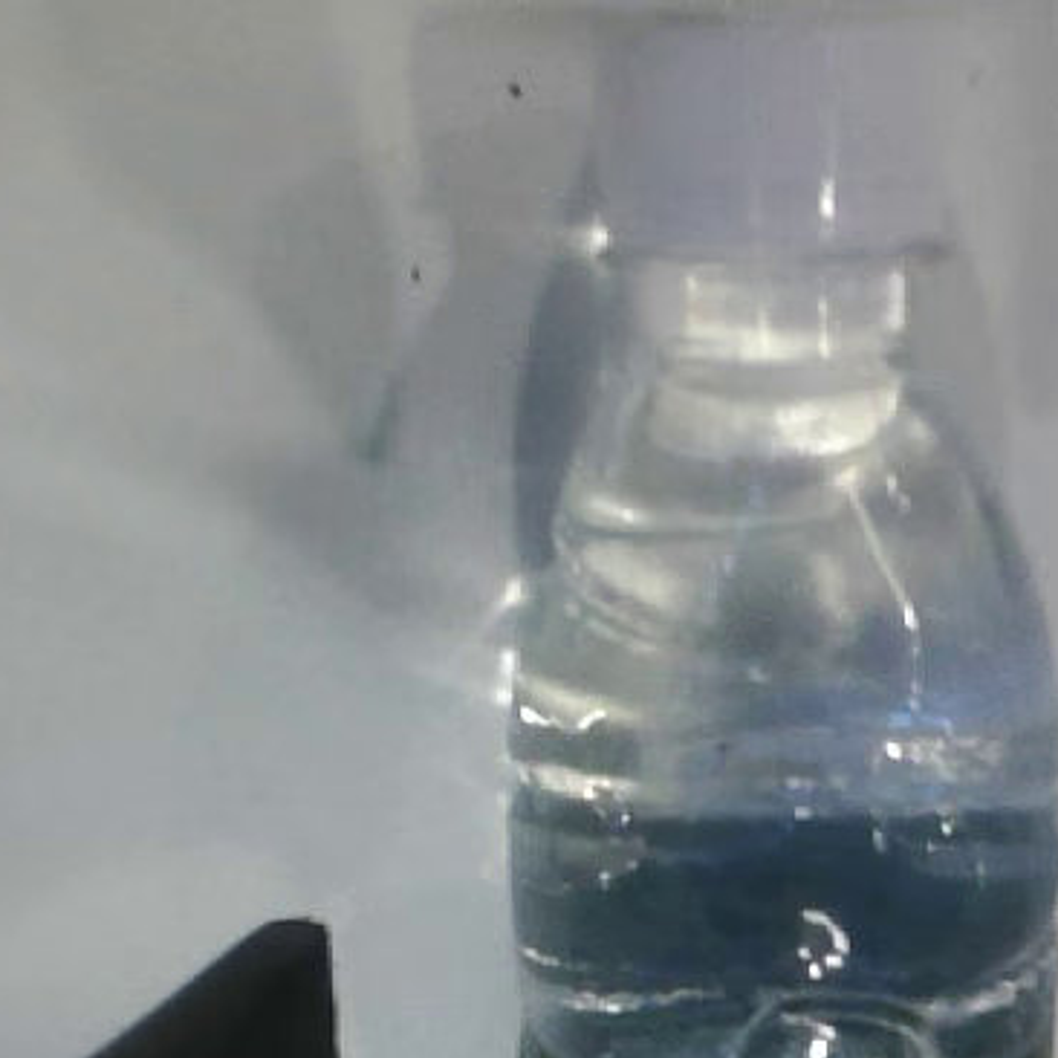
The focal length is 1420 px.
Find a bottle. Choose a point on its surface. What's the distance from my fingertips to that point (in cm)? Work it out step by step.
Where the fingertips would meet: pixel (754, 1019), depth ~ 12.0 cm
Bottle: pixel (787, 724), depth ~ 13.1 cm
Forward = object depth - fingertip depth = 13.1 - 12.0 = 1.1 cm
Right of the fingertips ~ 0.3 cm
Down from the fingertips ~ -2.4 cm
Total distance = sqrt(forward**2 + right**2 + down**2) = sqrt(1.1**2 + 0.3**2 + (-2.4)**2) = 2.7 cm
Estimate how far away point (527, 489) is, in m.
0.169
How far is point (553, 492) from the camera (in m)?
0.169
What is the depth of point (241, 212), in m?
0.156
